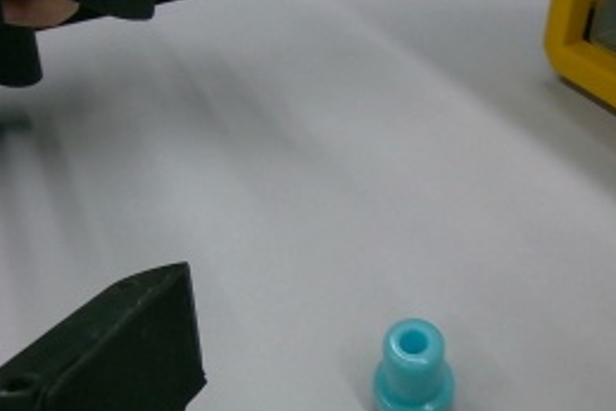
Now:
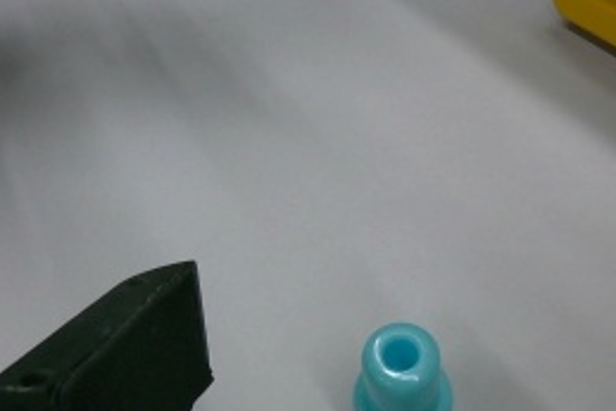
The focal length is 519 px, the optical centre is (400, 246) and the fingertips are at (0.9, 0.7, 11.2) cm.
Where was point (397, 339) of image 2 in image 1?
[410, 330]
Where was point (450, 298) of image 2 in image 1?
[454, 306]
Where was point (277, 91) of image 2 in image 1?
[305, 131]
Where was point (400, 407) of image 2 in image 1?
[412, 387]
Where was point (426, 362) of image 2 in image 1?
[433, 348]
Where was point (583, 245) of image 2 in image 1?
[570, 267]
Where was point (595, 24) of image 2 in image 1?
[585, 80]
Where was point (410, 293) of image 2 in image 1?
[419, 302]
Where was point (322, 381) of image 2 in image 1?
[346, 373]
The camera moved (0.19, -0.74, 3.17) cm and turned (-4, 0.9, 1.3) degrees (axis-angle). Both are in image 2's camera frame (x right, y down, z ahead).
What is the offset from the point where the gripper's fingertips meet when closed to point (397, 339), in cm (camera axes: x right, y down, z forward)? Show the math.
In image 1: (410, 330)
Lens distortion: small
Without the rotation = (410, 330) rotated by (4, -0.9, -1.3) degrees = (403, 293)
Shift in y = 293 - 339 = -46 px
Pixels from centre = 293 - 246 = 47 px
Depth = (focal length × move down - pixels from centre × move ahead) / shift = (519 × (-0.74) - 47 × 3.17) / (-46) = (-384.06 - 148.99) / (-46) = -533.05 / (-46) = 11.6 cm
Right of the camera = (x - centre x) × depth / focal length = (397 - 400) × 11.6 / 519 = -0.1 cm
Down from the camera = (y - centre y) × depth / focal length = (339 - 246) × 11.6 / 519 = 2.1 cm
Offset = (right, down, depth) - fingertips = (-0.1, 2.1, 11.6) - (0.9, 0.7, 11.2) = (-1.0, 1.4, 0.4) cm
Between the fingers? maybe
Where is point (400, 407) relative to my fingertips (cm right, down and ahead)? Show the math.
In image 1: (412, 387)
Lens distortion: small
Without the rotation = (412, 387) rotated by (4, -0.9, -1.3) degrees = (406, 349)
Shift in y = 349 - 407 = -58 px
Pixels from centre = 349 - 246 = 103 px
Depth = (focal length × move down - pixels from centre × move ahead) / shift = (519 × (-0.74) - 103 × 3.17) / (-58) = (-384.06 - 326.51) / (-58) = -710.57 / (-58) = 12.3 cm
Right of the camera = (x - centre x) × depth / focal length = (400 - 400) × 12.3 / 519 = 0.0 cm
Down from the camera = (y - centre y) × depth / focal length = (407 - 246) × 12.3 / 519 = 3.8 cm
Offset = (right, down, depth) - fingertips = (0.0, 3.8, 12.3) - (0.9, 0.7, 11.2) = (-0.9, 3.1, 1.1) cm
Between the fingers? no
